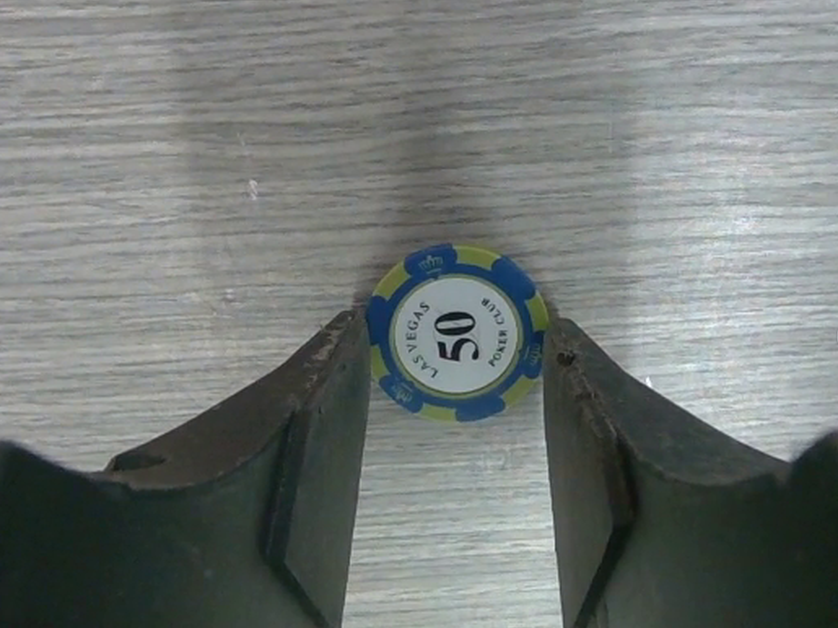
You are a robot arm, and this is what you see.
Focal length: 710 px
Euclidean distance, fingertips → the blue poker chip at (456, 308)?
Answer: About 0.2 in.
